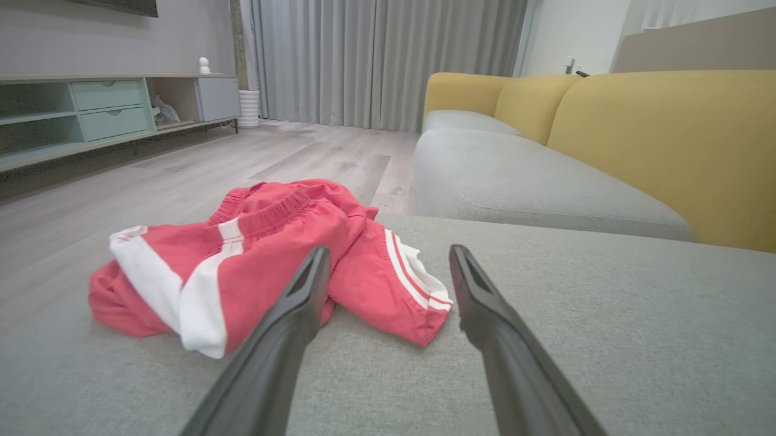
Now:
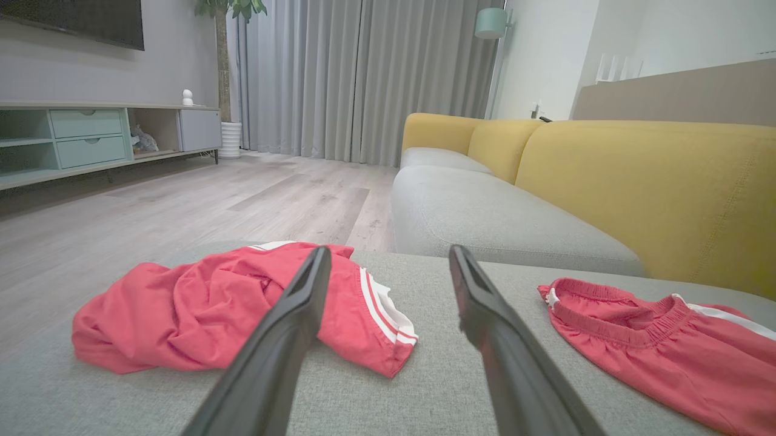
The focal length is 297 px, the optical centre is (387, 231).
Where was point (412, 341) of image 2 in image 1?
[447, 307]
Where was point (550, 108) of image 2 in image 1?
[588, 62]
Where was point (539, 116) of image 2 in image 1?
[575, 71]
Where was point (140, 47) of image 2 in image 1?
[154, 14]
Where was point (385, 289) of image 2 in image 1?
[414, 251]
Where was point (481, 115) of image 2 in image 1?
[509, 72]
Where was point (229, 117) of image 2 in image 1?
[246, 85]
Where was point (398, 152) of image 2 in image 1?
[419, 116]
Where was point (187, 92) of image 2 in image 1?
[203, 60]
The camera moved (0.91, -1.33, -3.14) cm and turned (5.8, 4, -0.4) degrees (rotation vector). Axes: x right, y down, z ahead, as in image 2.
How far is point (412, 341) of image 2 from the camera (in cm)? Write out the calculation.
Match in image 1: (447, 307)
Lens distortion: small
With the camera's turn undone = (447, 307) rotated by (-5.8, -4, 0.4) degrees = (427, 339)
Parallax in x = 427 − 412 = 15 px
Pixels from centre = 427 − 387 = 40 px
Depth = (focal length × move right − pixels from centre × move ahead) ÷ parallax = (297 × 0.91 − 40 × (-3.14)) ÷ 15 = (270.27 − (-125.6)) ÷ 15 = 395.87 ÷ 15 = 26.4 cm
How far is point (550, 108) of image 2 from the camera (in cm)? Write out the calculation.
Match in image 1: (588, 62)
Lens distortion: small
With the camera's turn undone = (588, 62) rotated by (-5.8, -4, 0.4) degrees = (551, 107)
Parallax in x = 551 − 550 = 1 px, too small to triangulate
Depth ≈ 196.5 cm
